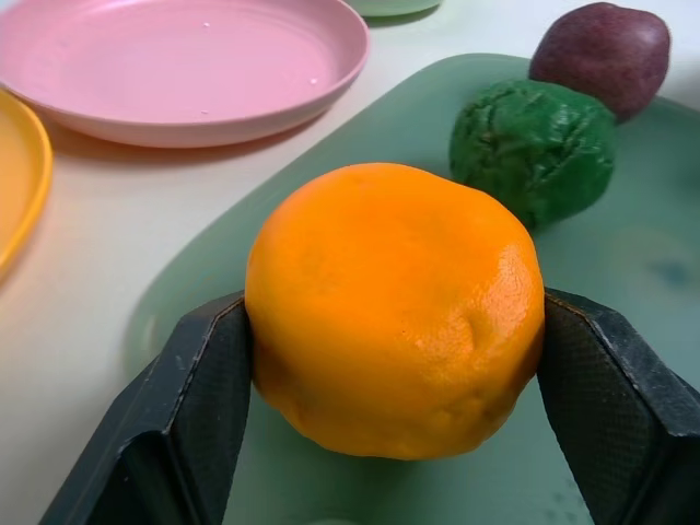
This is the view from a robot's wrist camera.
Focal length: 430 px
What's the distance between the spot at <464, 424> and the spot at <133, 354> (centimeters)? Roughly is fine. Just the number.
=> 10
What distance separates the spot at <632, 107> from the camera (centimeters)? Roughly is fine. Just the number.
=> 21
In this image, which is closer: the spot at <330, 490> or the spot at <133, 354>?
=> spot at <330, 490>
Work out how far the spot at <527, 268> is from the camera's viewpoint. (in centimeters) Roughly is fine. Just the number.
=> 9
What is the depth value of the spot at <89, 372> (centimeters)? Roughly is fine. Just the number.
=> 13
